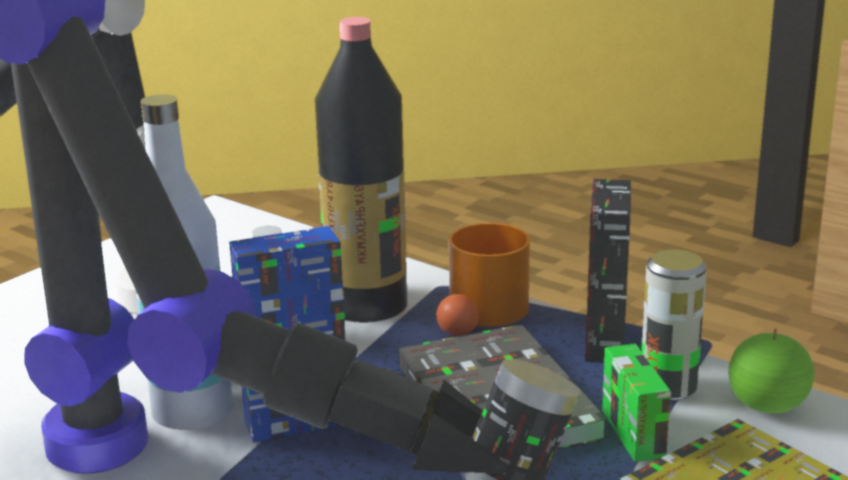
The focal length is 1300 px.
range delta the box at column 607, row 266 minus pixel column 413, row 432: 1.0 feet
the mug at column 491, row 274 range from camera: 4.3 feet
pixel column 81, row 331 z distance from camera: 3.5 feet
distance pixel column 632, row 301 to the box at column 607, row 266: 5.6 feet
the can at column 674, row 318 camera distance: 3.8 feet
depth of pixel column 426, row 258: 10.3 feet
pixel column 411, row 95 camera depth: 11.5 feet
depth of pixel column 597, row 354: 4.2 feet
